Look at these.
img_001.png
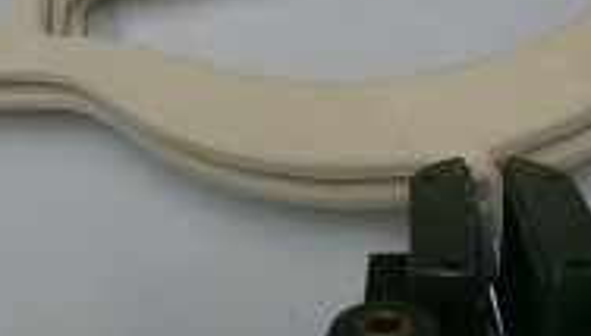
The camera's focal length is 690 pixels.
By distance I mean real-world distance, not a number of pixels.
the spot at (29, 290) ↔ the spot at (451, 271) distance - 8.5 cm
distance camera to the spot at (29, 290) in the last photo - 12.9 cm
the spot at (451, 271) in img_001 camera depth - 7.3 cm
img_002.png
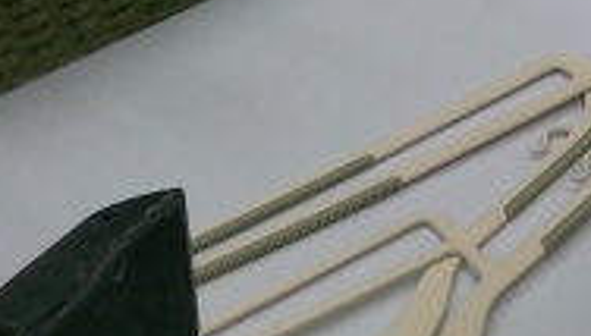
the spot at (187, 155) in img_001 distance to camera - 10.8 cm
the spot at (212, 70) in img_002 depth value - 44.2 cm
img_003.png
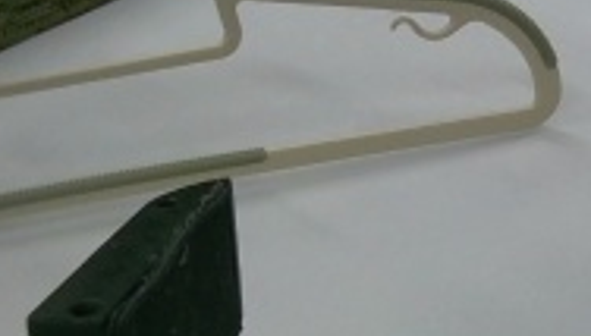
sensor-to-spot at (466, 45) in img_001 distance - 13.2 cm
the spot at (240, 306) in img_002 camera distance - 28.8 cm
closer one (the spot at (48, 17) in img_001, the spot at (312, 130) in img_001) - The spot at (312, 130) in img_001
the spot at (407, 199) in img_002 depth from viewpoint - 31.5 cm
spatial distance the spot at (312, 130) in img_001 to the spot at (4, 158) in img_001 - 7.2 cm
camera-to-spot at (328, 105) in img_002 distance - 38.9 cm
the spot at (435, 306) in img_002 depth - 26.2 cm
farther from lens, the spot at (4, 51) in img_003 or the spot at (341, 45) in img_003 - The spot at (4, 51) in img_003
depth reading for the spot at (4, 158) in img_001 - 14.5 cm
